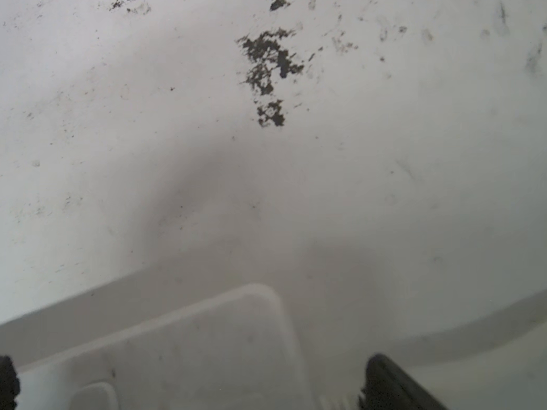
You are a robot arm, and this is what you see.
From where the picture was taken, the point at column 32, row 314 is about 13.5 centimetres away.
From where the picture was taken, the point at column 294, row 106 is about 15.3 centimetres away.
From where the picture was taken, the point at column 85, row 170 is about 15.1 centimetres away.
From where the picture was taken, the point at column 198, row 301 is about 13.6 centimetres away.
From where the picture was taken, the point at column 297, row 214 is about 14.2 centimetres away.
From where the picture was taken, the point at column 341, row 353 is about 13.1 centimetres away.
